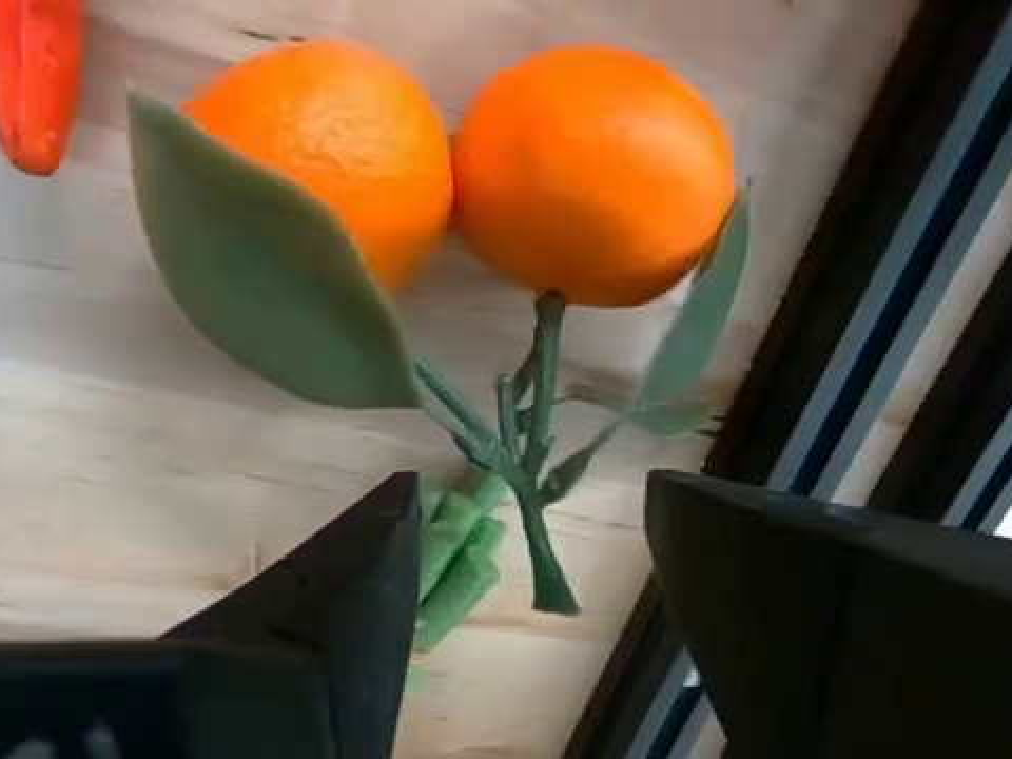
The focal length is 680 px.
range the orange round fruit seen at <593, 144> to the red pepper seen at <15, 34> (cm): 8
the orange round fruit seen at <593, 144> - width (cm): 4
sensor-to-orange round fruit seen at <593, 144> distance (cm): 9
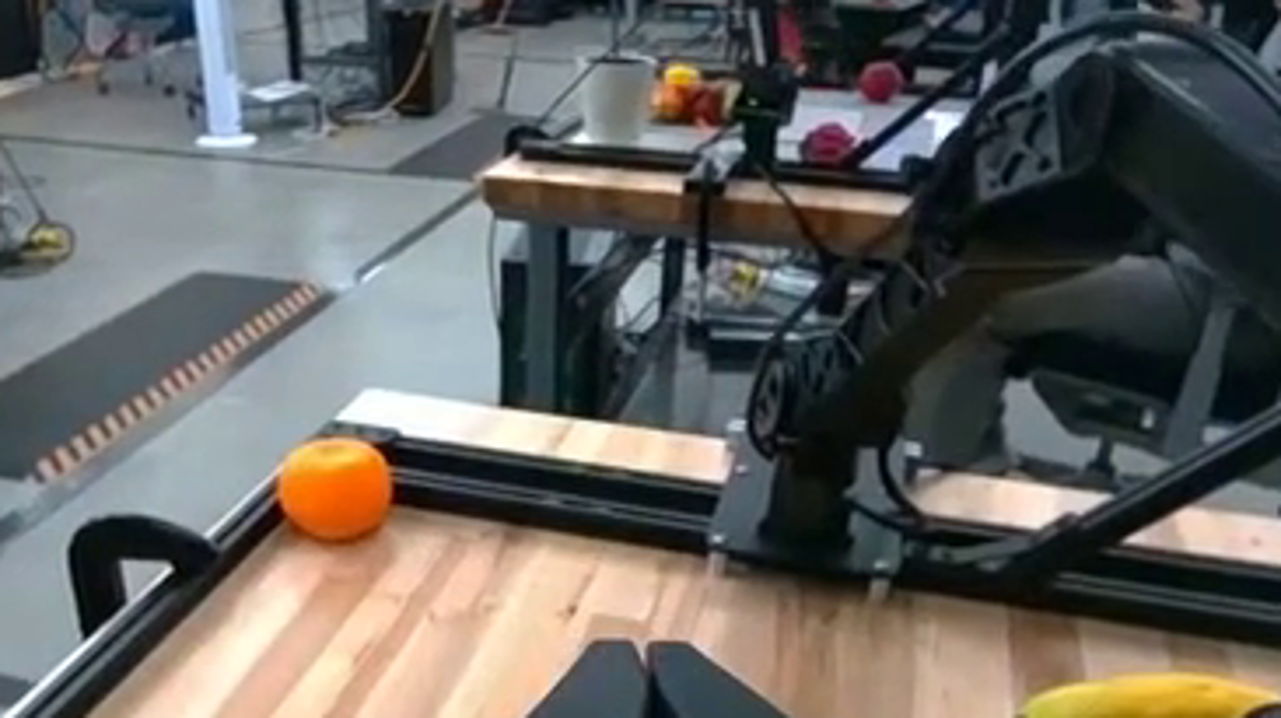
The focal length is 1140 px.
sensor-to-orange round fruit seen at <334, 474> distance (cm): 78
